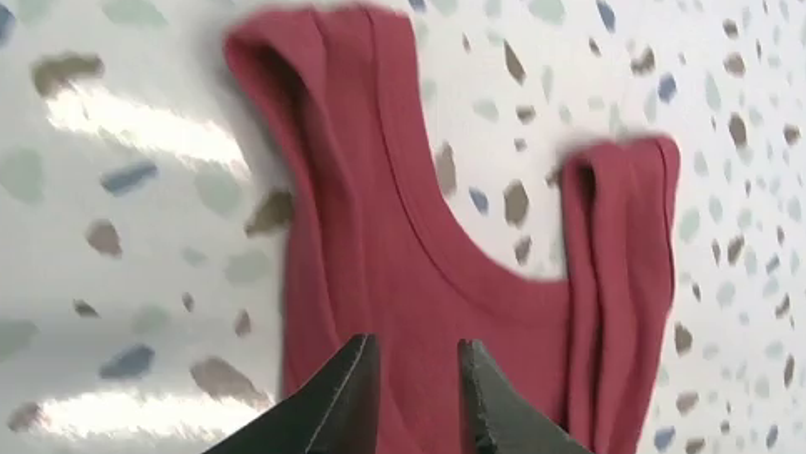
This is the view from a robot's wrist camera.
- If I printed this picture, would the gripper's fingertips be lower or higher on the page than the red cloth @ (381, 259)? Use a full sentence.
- In the picture, the gripper's fingertips appear lower than the red cloth @ (381, 259).
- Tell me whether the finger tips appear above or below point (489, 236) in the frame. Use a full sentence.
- The finger tips appear below point (489, 236) in the frame.
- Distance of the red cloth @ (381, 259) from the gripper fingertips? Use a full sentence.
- From the fingertips, the distance to the red cloth comes to 3.9 in.
